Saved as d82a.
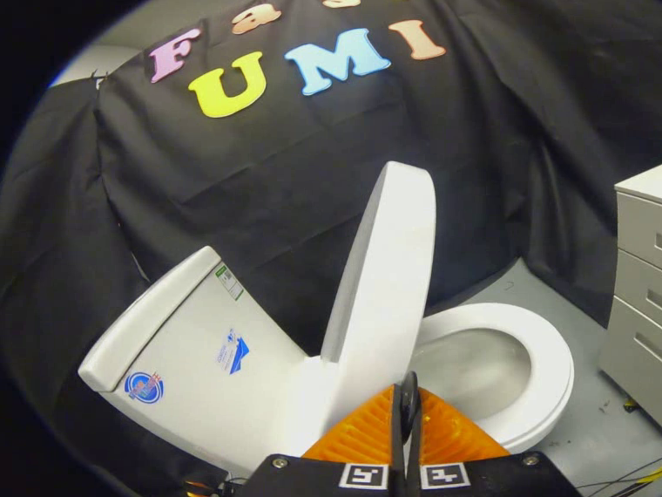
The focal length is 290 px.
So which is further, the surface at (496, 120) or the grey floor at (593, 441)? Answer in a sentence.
That would be the surface at (496, 120).
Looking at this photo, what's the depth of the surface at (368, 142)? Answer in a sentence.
The depth is 105.5 cm.
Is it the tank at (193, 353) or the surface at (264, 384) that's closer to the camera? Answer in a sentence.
The tank at (193, 353) is nearer the lens.
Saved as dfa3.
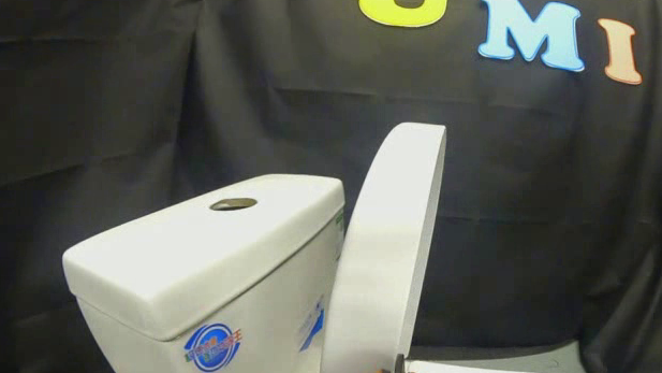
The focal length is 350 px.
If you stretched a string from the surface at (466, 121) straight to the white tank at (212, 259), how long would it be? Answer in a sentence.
It comes to 101.5 cm.
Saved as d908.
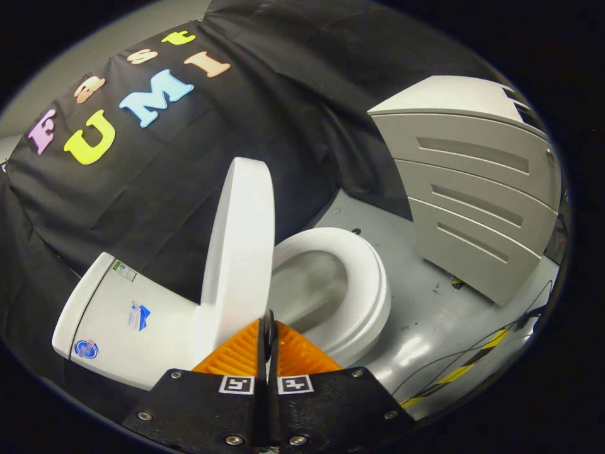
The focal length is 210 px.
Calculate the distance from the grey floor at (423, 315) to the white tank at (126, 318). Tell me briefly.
Approximately 81.3 cm.
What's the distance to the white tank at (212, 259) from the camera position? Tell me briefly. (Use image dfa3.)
Close to 21.6 cm.
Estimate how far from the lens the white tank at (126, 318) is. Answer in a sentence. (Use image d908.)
That's 26.5 cm.
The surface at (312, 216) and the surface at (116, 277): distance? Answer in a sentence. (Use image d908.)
They're about 109.9 cm apart.
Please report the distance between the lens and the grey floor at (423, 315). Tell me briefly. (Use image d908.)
Close to 53.3 cm.
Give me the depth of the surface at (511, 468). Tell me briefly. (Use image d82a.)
Maybe 4.5 cm.
